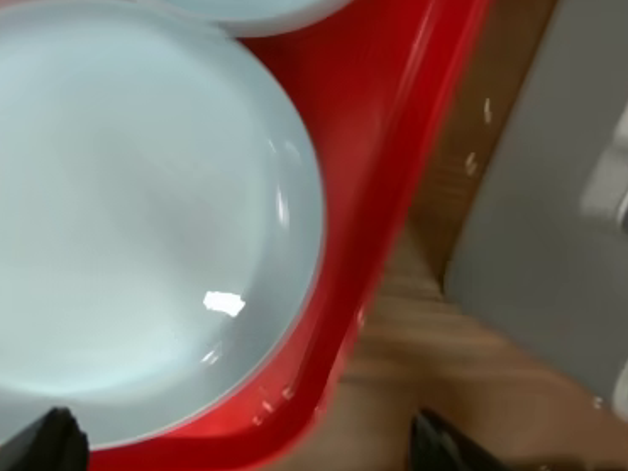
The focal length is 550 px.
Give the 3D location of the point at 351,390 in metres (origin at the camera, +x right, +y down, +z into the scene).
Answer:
(0.020, 0.088, 0.317)

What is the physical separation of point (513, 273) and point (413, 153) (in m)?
0.085

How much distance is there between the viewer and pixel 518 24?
270mm

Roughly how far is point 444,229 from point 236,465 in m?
0.165

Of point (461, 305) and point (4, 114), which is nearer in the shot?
point (4, 114)

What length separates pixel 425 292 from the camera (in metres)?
0.311

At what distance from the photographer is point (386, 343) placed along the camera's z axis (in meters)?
0.314

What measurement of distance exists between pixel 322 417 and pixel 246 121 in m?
0.180

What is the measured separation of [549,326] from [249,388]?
0.148 metres

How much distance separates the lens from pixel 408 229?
0.289 meters

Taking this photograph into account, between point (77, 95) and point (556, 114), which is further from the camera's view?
point (556, 114)

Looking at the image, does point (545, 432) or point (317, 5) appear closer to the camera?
point (317, 5)

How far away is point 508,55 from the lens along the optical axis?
27.4cm

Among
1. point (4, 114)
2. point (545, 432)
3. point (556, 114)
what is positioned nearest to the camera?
point (4, 114)

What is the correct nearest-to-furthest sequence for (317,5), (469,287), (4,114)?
(4,114)
(317,5)
(469,287)

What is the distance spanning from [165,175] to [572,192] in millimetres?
184

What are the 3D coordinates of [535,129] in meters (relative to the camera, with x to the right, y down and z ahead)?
(0.106, -0.051, 0.281)

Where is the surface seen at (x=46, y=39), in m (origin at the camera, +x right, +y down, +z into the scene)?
(-0.092, -0.067, 0.179)

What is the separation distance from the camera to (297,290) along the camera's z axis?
256 mm

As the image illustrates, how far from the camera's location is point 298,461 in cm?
32.2

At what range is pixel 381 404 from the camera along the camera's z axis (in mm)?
332

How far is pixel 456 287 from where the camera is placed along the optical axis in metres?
0.311

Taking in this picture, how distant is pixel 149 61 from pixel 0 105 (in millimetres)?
55
